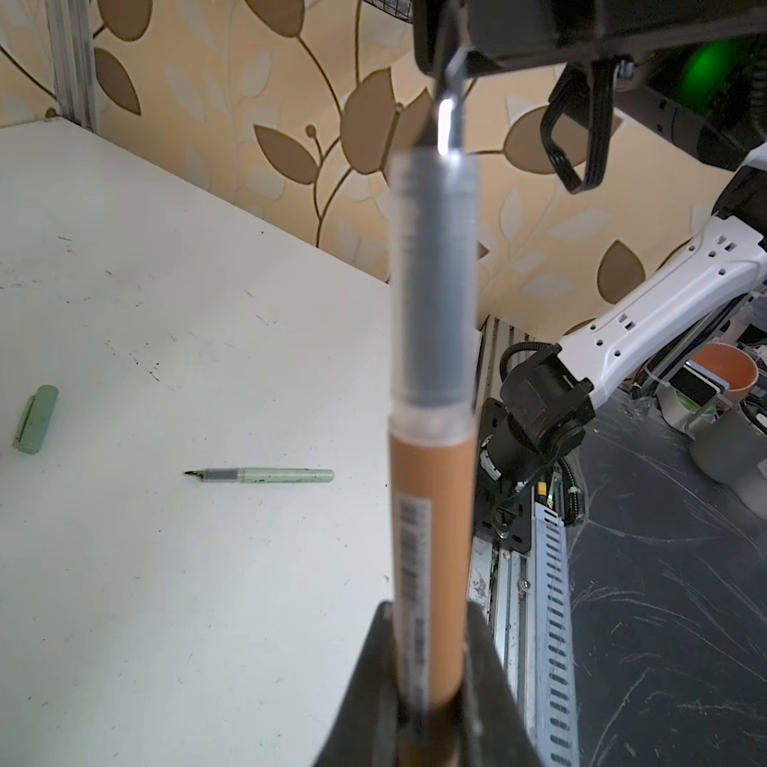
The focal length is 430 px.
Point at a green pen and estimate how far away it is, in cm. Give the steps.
Location: (210, 475)
Opposite edges: (188, 475), (333, 475)
Apparent size = 333 - 188 = 145 px
Real size ≈ 12.2 cm
Depth = focal length × real size / apparent size = 430 × 12.2 / 145 = 36.2 cm
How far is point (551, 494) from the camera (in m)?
0.514
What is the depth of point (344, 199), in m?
0.692
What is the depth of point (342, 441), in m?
0.446
